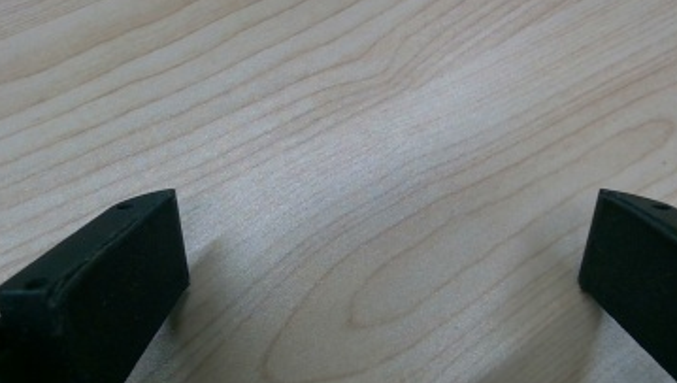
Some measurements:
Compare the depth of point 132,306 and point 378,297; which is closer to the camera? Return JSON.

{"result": "point 132,306"}

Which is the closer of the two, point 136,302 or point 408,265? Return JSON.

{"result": "point 136,302"}

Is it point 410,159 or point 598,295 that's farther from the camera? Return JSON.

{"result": "point 410,159"}

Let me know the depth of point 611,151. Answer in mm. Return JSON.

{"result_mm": 109}

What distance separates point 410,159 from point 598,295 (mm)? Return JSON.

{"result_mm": 54}

